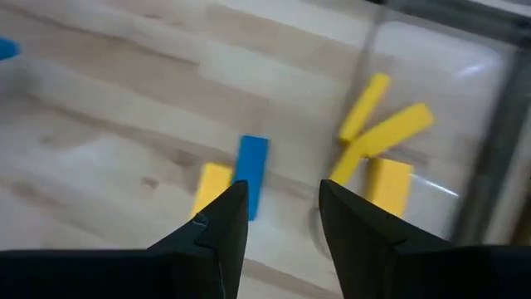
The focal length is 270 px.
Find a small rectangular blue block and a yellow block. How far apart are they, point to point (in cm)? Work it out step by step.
Small rectangular blue block: pixel (250, 170), depth ≈ 29.1 cm
Yellow block: pixel (360, 112), depth ≈ 27.1 cm
Gap across the image ≈ 12.7 cm
Depth gap = 29.1 − 27.1 = 2.0 cm
Total distance = √(gap across the image² + depth gap²) = √(12.7² + 2.0²) = 12.9 cm
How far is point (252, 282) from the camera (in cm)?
30.2
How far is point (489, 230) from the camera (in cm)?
27.6
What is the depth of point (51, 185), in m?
0.33
